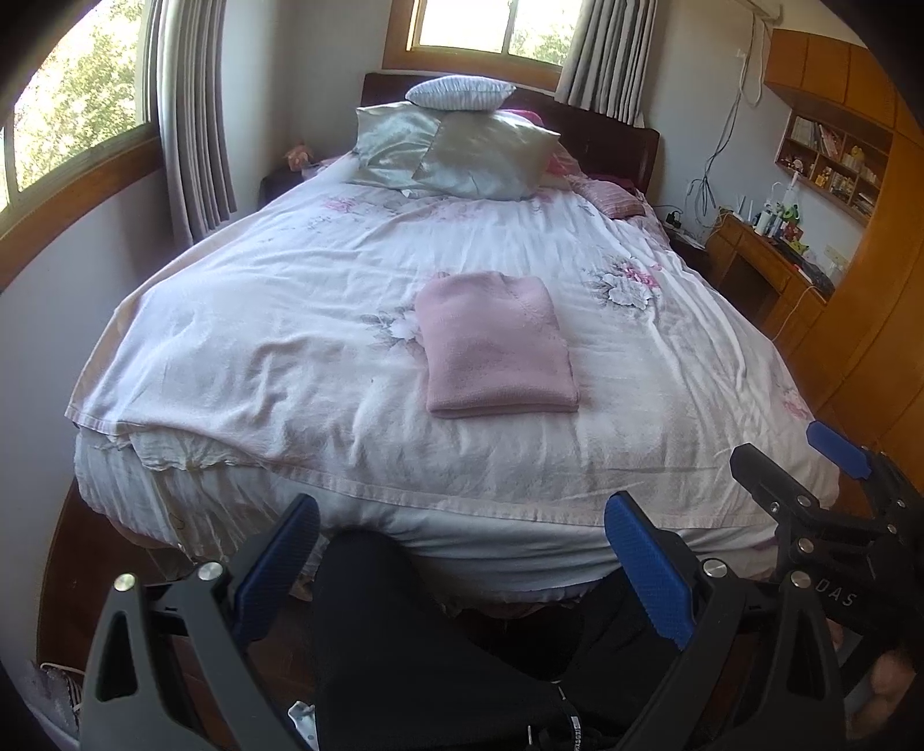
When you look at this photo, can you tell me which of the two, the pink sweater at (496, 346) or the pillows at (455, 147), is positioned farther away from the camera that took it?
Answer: pillows
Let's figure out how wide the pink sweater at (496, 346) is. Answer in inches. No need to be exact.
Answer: 8
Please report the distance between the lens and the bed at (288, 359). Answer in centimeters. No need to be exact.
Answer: 45
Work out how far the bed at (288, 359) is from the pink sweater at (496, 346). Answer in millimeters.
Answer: 293
